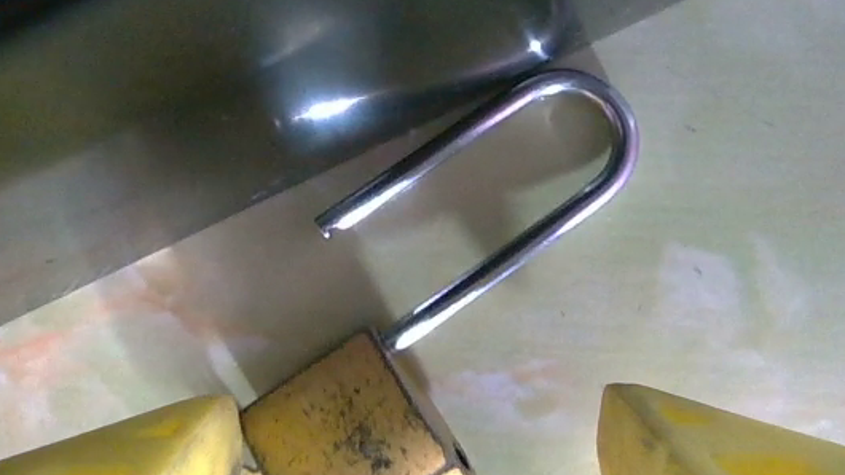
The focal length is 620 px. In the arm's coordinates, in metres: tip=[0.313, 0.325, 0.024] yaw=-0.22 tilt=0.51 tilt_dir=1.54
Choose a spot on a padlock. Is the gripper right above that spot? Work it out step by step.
Padlock: pixel (362, 463)
Where the gripper would land: (419, 421)
Error right in the picture ~ -0.009 m
Error up in the picture ~ -0.005 m
Picture right, in the arm's axes = (cos(yaw), sin(yaw)) = (cos(-0.22), sin(-0.22)) = (0.976, -0.218)
Picture up, in the arm's axes = (-sin(yaw), cos(yaw)) = (0.218, 0.976)
Move = error right * picture right + error up * picture up = -0.009 * (0.976, -0.218) + (-0.005) * (0.218, 0.976) = (-0.010, -0.003) m
New position = tip + move = (0.313, 0.325) + (-0.010, -0.003) = (0.303, 0.322) m
Distance to move = sqrt((-0.010)**2 + (-0.003)**2) = 0.010 m
Lined up (within 0.02 m)? 0.010 < 0.02, so yes
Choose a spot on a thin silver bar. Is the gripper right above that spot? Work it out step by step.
Thin silver bar: pixel (412, 168)
Where the gripper would land: (419, 421)
Error right in the picture ~ -0.001 m
Error up in the picture ~ 0.039 m
Picture right, in the arm's axes = (cos(yaw), sin(yaw)) = (cos(-0.22), sin(-0.22)) = (0.976, -0.218)
Picture up, in the arm's axes = (-sin(yaw), cos(yaw)) = (0.218, 0.976)
Move = error right * picture right + error up * picture up = -0.001 * (0.976, -0.218) + 0.039 * (0.218, 0.976) = (0.008, 0.038) m
New position = tip + move = (0.313, 0.325) + (0.008, 0.038) = (0.321, 0.363) m
Distance to move = sqrt(0.008**2 + 0.038**2) = 0.039 m
Lined up (within 0.02 m)? 0.039 >= 0.02, so no
